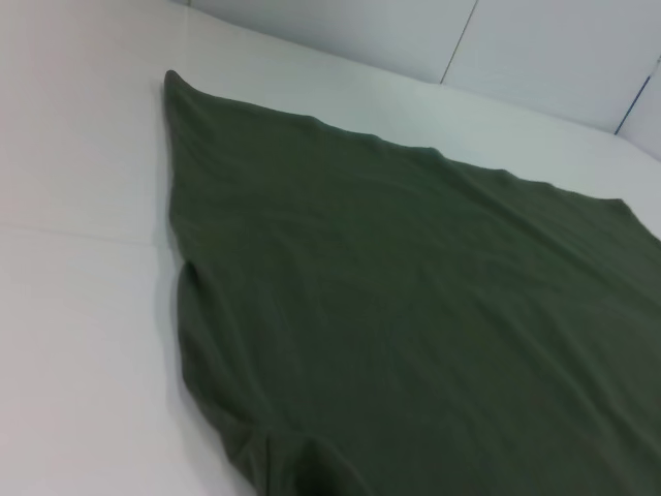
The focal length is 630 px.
Operator: Length of the straight line joining the spot at pixel 436,426 and the shirt at 414,310 (millimeters)? Roughly is fine. Return JSON.
Robot: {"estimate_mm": 94}
Operator: Compared with the spot at pixel 161,117, is the shirt at 414,310 farther from the camera? Return JSON.
Robot: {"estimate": false}
Operator: Would you say the spot at pixel 472,41 lies more than 400 mm from where the camera is? Return JSON.
Robot: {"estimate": true}
Operator: From the camera's point of view, which is nearer: the spot at pixel 436,426 or the spot at pixel 319,460? Return JSON.
Robot: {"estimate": "spot at pixel 319,460"}
Operator: How far from the camera would you say the spot at pixel 351,335 is (millimeters)? Roughly is fine. Return JSON.
Robot: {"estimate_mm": 325}
Operator: What's the camera's distance to the spot at pixel 291,136 (millimeters)? Roughly is fine. Return JSON.
Robot: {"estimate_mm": 545}
Operator: Give the 3D distance separating the spot at pixel 319,460 and the spot at pixel 472,41. I need it in millimeters. Roughly is fine. Return JSON.
Robot: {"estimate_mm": 838}
